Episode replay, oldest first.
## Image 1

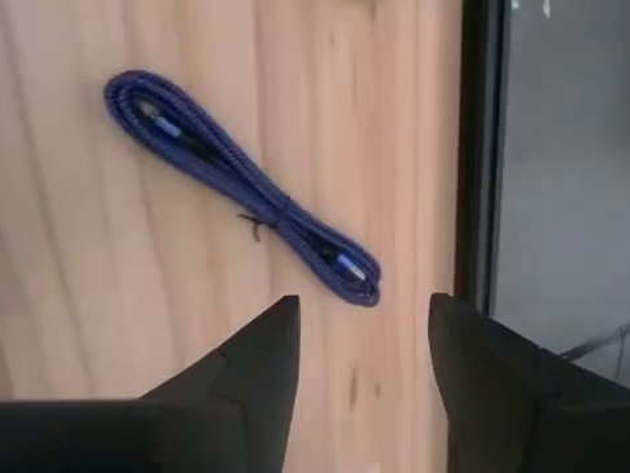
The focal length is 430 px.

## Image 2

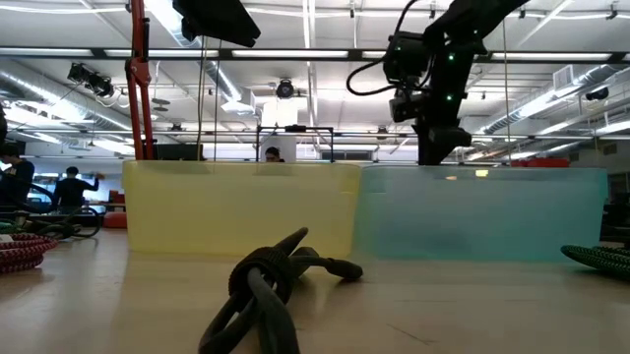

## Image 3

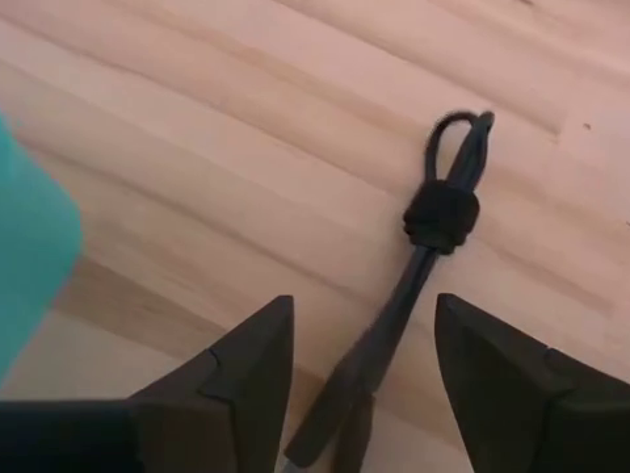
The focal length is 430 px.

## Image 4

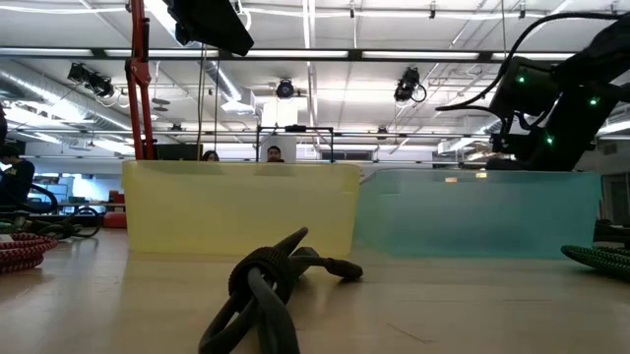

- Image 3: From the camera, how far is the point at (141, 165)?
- 14.5 centimeters or so.
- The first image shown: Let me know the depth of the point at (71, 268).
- Estimated at 17.9 centimeters.
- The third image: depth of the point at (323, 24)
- It's about 16.1 centimeters away.
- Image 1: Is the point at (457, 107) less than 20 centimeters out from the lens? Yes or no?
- No
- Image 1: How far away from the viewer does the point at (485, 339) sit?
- 7.8 centimeters.
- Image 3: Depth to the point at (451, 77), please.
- Close to 15.6 centimeters.
